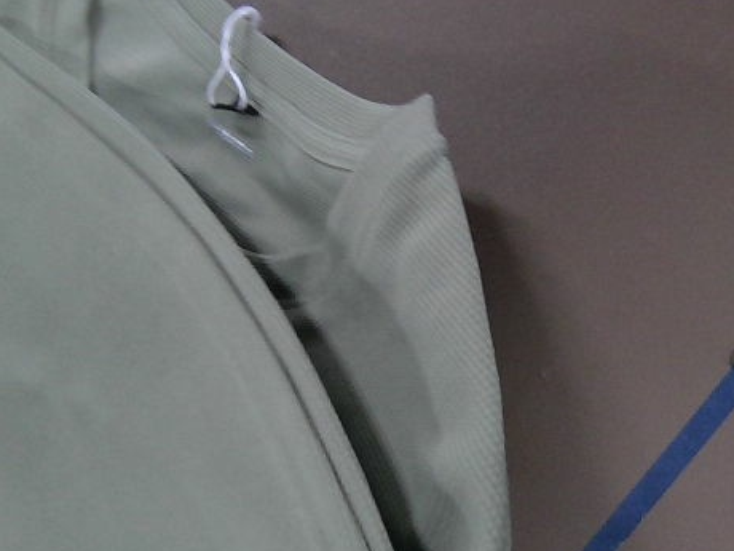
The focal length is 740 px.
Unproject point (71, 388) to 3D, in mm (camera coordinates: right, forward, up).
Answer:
(-126, 314, -48)

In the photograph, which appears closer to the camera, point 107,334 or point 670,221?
point 670,221

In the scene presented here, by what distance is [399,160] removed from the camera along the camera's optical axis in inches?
9.54

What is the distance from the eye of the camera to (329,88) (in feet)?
0.96

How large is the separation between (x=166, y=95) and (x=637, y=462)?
24.0 centimetres

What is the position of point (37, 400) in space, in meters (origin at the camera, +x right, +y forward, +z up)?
(-0.143, 0.321, -0.054)

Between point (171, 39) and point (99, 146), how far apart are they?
0.05m

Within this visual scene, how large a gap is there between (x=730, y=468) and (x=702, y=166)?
0.11 meters

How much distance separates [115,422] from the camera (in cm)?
30.4

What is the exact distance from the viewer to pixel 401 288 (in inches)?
9.33

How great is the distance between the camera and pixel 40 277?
1.041 feet

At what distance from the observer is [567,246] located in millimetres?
282

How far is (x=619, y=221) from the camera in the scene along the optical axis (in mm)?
278

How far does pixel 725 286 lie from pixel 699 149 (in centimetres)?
5.1

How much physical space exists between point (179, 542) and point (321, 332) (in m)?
0.10

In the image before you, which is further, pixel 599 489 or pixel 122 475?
pixel 122 475

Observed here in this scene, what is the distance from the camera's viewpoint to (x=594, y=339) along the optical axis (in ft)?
0.92

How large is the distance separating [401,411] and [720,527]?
135 mm

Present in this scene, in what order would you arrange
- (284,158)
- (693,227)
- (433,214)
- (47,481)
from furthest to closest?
(47,481) > (284,158) > (693,227) > (433,214)

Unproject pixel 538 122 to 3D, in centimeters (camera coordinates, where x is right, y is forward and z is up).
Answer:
(6.6, 28.4, 5.9)

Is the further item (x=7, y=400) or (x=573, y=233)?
(x=7, y=400)

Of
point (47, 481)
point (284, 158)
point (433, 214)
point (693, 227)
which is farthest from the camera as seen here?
point (47, 481)

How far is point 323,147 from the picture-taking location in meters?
0.29
